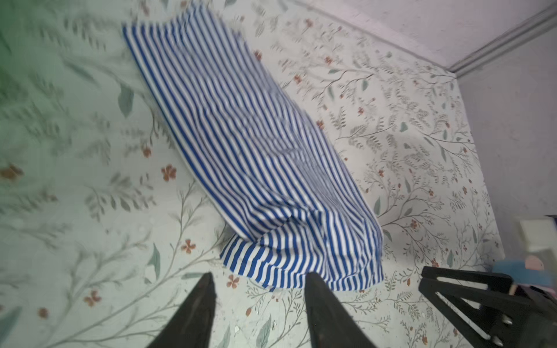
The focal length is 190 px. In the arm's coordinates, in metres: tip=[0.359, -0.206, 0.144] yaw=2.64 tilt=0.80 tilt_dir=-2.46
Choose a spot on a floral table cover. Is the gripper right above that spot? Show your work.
Floral table cover: at (115, 232)
Where the gripper would land: (215, 252)
Offset right in the image ≈ -0.100 m
Offset up in the image ≈ 0.022 m
Image right, in the arm's axes = (cos(yaw), sin(yaw)) = (cos(2.64), sin(2.64)) = (-0.877, 0.481)
Image up, in the arm's axes = (-sin(yaw), cos(yaw)) = (-0.481, -0.877)
Move = offset right · image right + offset up · image up = -0.100 · (-0.877, 0.481) + 0.022 · (-0.481, -0.877) = (0.077, -0.067) m
Goal = tip + move = (0.359, -0.206) + (0.077, -0.067) = (0.436, -0.273) m
Distance to move = √(0.077² + (-0.067)²) = 0.102 m
Lined up (within 0.02 m)? 0.102 ≥ 0.02, so no
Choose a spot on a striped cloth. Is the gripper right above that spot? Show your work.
Striped cloth: at (269, 169)
Where the gripper would land: (215, 252)
Offset right in the image ≈ 0.063 m
Offset up in the image ≈ 0.095 m
Image right, in the arm's axes = (cos(yaw), sin(yaw)) = (cos(2.64), sin(2.64)) = (-0.877, 0.481)
Image up, in the arm's axes = (-sin(yaw), cos(yaw)) = (-0.481, -0.877)
Move = offset right · image right + offset up · image up = 0.063 · (-0.877, 0.481) + 0.095 · (-0.481, -0.877) = (-0.101, -0.053) m
Goal = tip + move = (0.359, -0.206) + (-0.101, -0.053) = (0.258, -0.259) m
Distance to move = √((-0.101)² + (-0.053)²) = 0.114 m
Lined up (within 0.02 m)? 0.114 ≥ 0.02, so no
